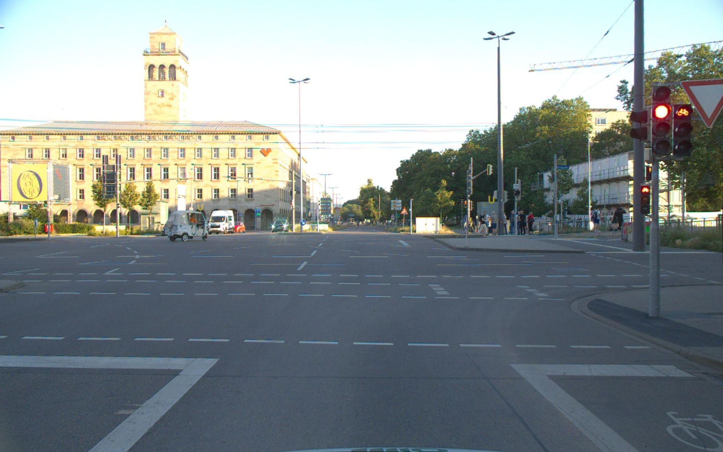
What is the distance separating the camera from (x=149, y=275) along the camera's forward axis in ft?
52.1

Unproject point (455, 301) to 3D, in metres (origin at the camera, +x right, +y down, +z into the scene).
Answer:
(1.70, 1.44, 11.69)

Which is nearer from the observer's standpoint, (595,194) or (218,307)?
(218,307)

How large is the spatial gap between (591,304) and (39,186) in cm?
7665

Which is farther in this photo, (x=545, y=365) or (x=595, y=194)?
(x=595, y=194)

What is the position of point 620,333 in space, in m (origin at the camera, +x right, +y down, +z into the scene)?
(3.63, 1.51, 8.73)

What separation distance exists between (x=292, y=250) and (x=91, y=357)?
774 inches

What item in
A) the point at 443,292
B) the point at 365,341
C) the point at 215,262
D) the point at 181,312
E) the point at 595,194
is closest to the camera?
the point at 365,341

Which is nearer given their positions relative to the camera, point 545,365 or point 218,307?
point 545,365

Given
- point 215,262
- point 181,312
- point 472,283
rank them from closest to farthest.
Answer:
1. point 181,312
2. point 472,283
3. point 215,262

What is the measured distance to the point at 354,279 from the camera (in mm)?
15349

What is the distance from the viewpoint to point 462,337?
26.9 feet

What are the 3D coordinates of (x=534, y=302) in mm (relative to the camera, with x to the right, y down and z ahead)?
(3200, 1460, 11655)

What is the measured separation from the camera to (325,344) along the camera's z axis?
25.1ft

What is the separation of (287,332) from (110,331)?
2.39 metres

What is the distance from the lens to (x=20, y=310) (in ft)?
32.7

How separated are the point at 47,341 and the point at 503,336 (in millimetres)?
5916

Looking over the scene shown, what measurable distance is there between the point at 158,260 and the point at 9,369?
16.0m

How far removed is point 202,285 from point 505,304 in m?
6.83

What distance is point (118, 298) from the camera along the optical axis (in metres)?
11.6

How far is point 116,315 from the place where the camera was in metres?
9.57

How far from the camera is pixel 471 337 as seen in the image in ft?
26.9

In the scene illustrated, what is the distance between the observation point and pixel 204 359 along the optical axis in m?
6.71
